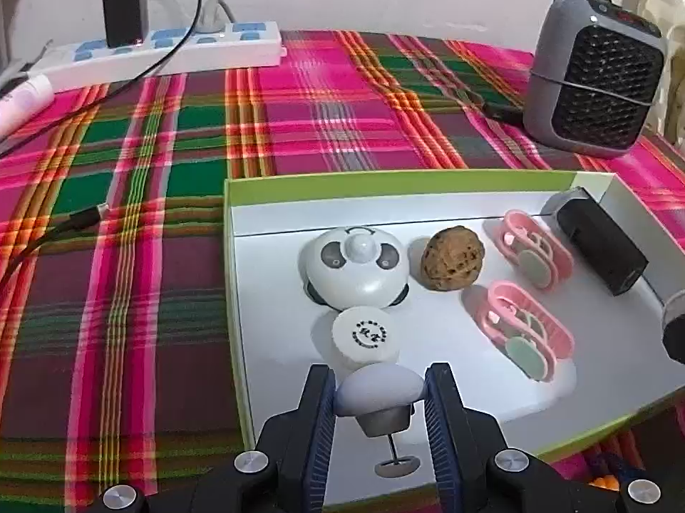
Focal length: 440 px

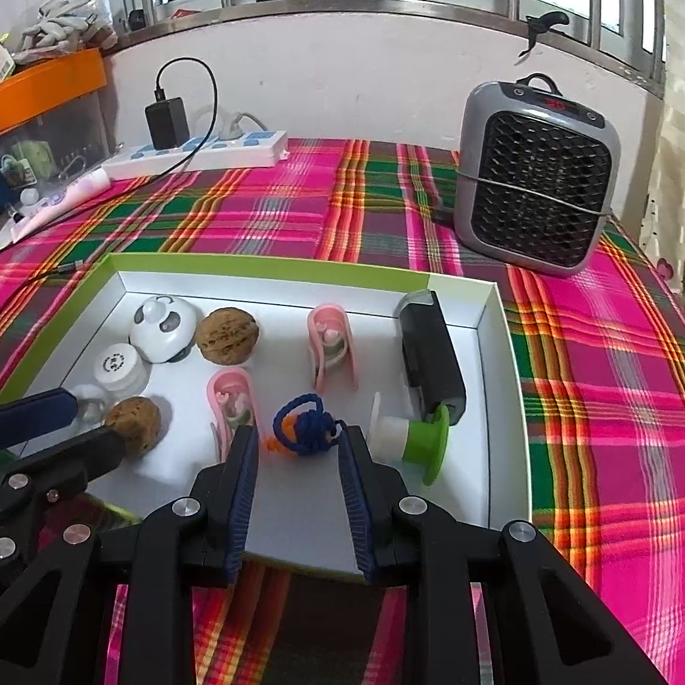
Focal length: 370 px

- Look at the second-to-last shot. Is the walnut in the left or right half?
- Right
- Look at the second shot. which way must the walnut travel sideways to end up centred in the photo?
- Right
